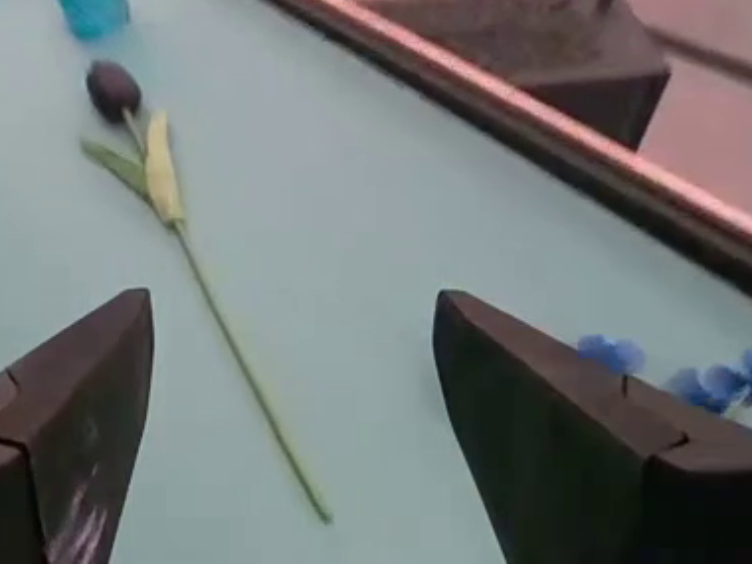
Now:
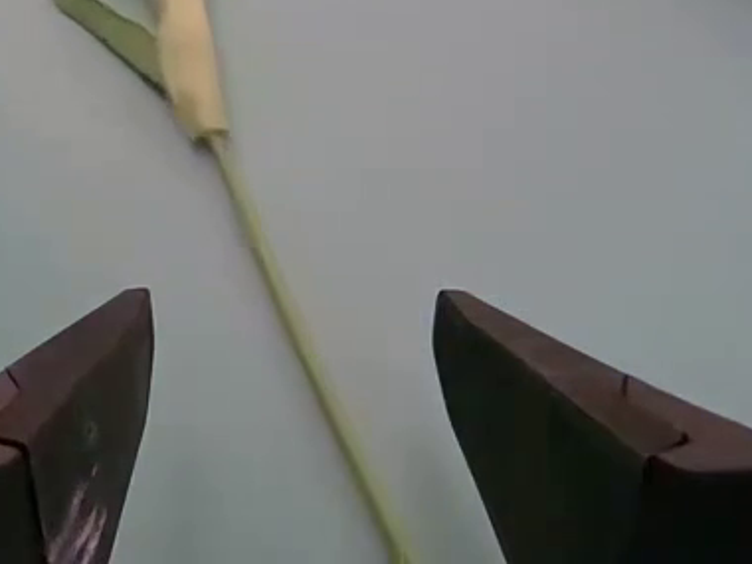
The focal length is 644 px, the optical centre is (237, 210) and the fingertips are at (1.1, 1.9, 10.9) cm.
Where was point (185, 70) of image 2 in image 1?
[159, 185]
